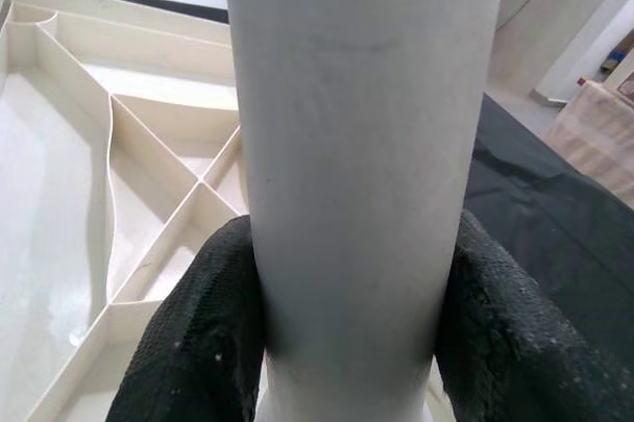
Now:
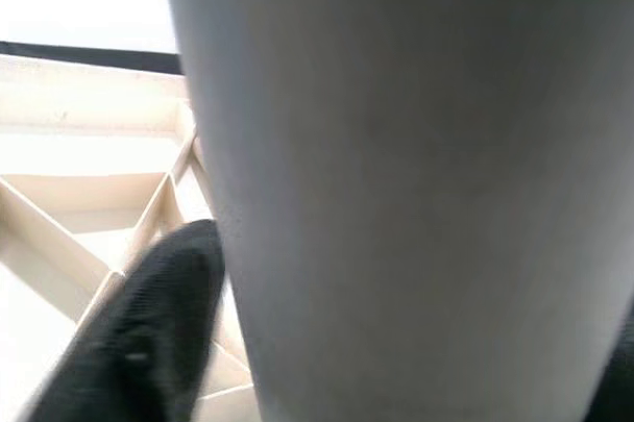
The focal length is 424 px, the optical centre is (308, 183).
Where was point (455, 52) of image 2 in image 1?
out of view
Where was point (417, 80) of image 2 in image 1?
out of view
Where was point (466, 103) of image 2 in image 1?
out of view
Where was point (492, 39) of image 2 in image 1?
out of view
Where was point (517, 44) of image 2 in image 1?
out of view
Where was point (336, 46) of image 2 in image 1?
out of view
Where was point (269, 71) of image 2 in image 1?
out of view
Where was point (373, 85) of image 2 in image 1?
out of view
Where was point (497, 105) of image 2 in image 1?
out of view
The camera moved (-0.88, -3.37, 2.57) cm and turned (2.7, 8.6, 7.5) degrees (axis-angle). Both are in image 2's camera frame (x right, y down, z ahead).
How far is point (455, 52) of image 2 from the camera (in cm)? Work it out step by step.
Match in image 1: out of view, so can't triangulate
Estimated depth ≈ 4.0 cm
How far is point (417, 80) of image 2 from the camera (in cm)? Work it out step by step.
Match in image 1: out of view, so can't triangulate
Estimated depth ≈ 4.1 cm
